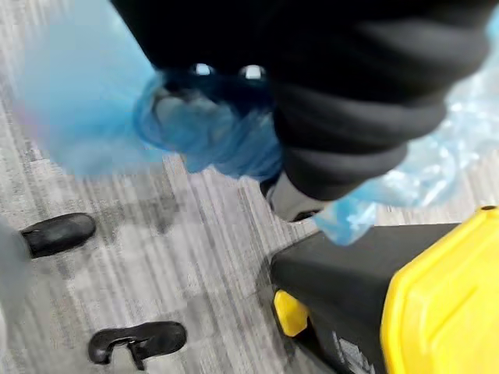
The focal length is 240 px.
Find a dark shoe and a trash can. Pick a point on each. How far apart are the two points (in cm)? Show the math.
Dark shoe: at (59, 234), depth ≈ 47.2 cm
Trash can: at (401, 301), depth ≈ 29.4 cm
Difference across the image ≈ 57.5 cm
Depth difference = 47.2 − 29.4 = 17.8 cm
Straight-line distance = √(difference across the image² + depth difference²) = √(57.5² + 17.8²) = 60.2 cm
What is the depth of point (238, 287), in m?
0.635
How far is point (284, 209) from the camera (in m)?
0.096
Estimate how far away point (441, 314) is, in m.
0.280
